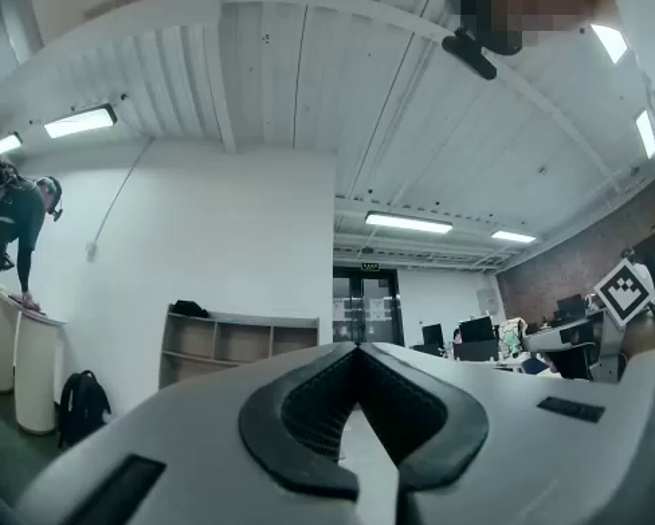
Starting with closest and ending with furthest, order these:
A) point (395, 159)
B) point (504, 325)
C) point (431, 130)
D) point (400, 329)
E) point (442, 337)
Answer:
point (431, 130)
point (395, 159)
point (504, 325)
point (442, 337)
point (400, 329)

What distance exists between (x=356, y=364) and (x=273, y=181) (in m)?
1.727

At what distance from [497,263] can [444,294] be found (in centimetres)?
195.7

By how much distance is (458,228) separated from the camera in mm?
2718

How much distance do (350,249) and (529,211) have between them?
3.426 meters

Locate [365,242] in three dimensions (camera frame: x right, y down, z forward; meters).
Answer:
(0.615, -0.322, 3.196)

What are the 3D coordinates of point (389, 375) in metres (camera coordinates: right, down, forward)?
(0.026, 0.051, 0.082)

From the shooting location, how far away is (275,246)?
140.2 cm

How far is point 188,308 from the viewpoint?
1.071m

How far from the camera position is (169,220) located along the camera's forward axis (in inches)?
52.67

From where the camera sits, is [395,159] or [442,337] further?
[442,337]

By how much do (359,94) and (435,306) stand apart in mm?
4287

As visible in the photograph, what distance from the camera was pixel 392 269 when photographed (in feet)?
14.618

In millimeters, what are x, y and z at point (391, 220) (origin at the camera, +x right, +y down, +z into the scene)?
(725, -472, 2185)

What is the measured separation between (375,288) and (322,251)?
3.137 m

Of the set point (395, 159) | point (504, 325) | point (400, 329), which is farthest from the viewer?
point (400, 329)

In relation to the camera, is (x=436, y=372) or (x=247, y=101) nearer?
(x=436, y=372)

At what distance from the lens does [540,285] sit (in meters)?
3.117

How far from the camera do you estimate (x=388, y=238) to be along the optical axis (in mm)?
3247

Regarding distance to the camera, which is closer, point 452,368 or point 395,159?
point 452,368

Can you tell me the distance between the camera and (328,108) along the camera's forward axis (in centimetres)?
140.7

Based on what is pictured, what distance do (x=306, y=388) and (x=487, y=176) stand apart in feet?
9.508

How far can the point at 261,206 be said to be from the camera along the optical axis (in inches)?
59.00
